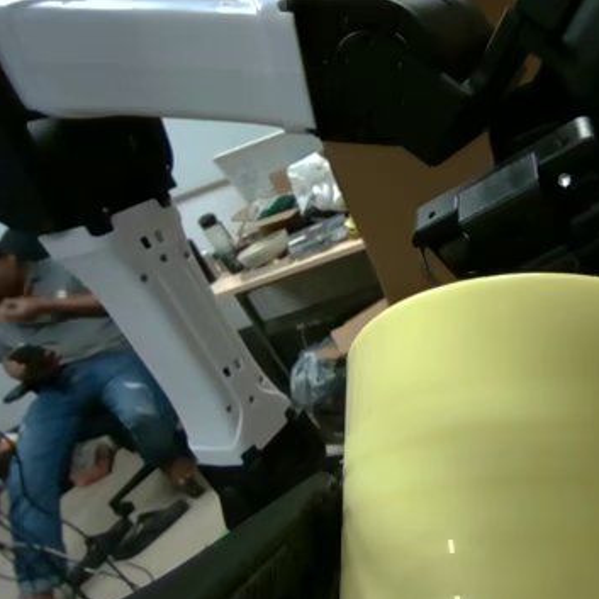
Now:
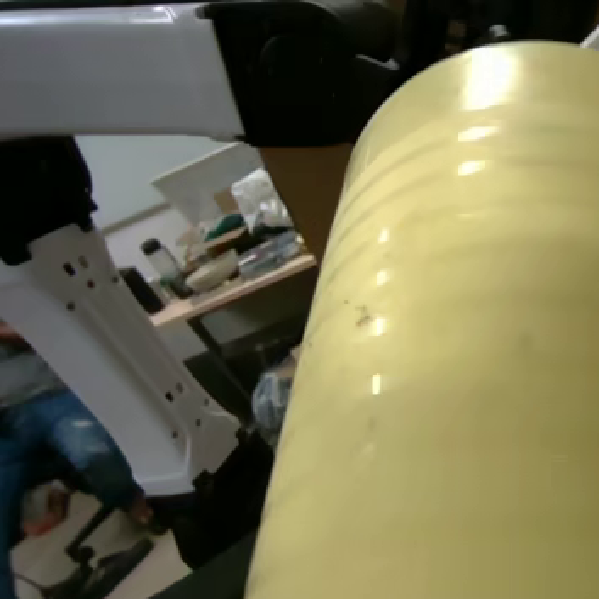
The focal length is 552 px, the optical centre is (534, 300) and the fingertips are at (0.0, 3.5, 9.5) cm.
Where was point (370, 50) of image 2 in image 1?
[448, 63]
